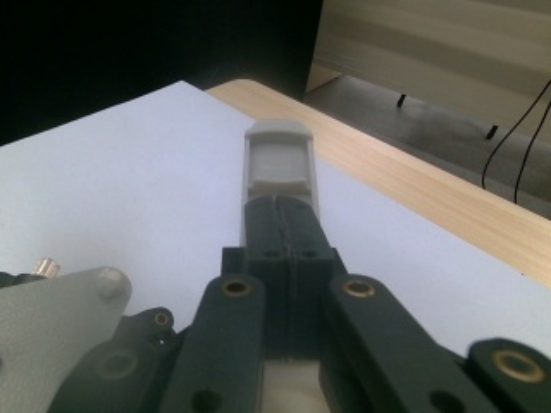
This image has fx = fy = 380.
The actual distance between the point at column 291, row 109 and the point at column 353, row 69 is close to 43.8 inches.
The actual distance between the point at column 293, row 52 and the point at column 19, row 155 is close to 37.5 inches.
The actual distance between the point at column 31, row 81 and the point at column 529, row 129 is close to 52.2 inches.
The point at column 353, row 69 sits 57.3 inches from the camera.
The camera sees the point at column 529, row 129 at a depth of 47.4 inches.
